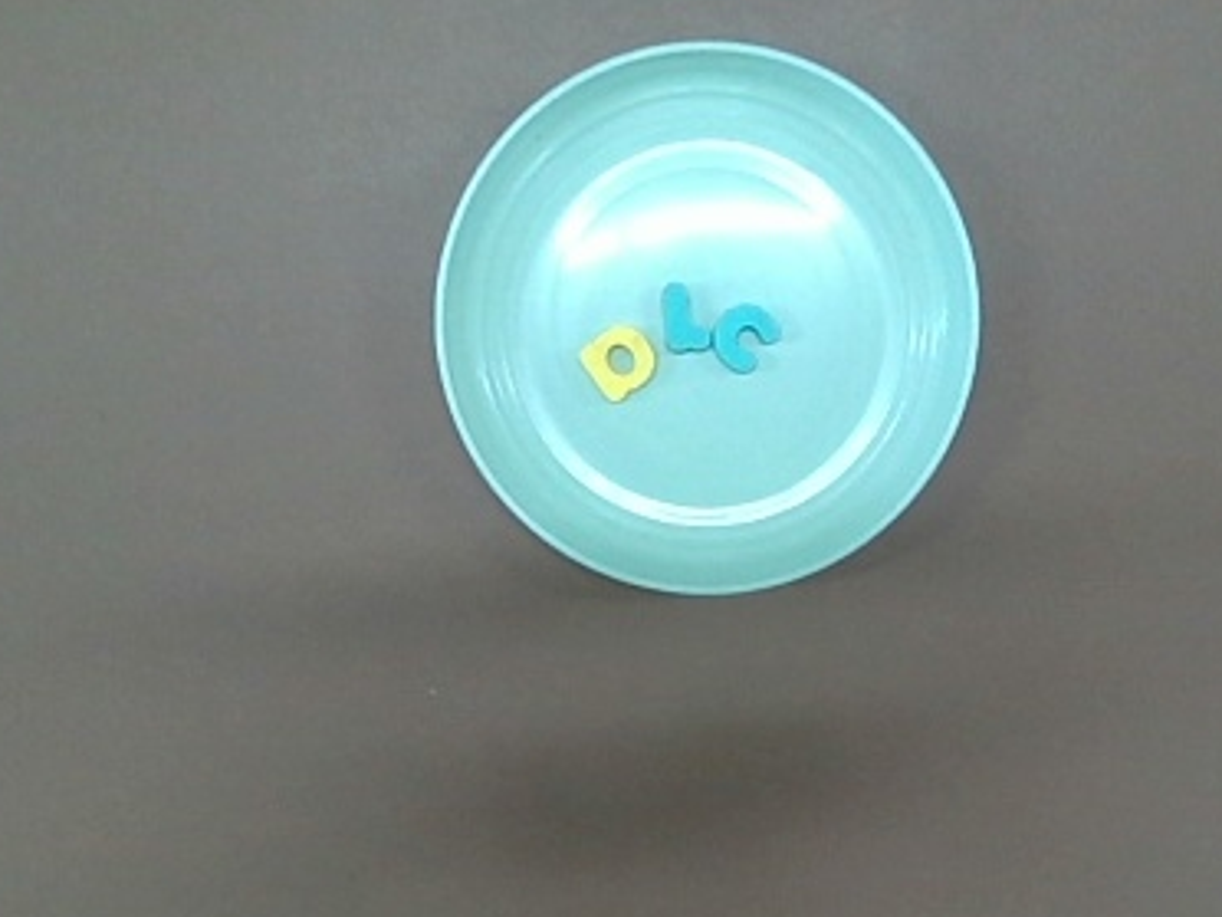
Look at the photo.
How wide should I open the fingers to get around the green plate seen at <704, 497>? Approximately 20.0 centimetres.
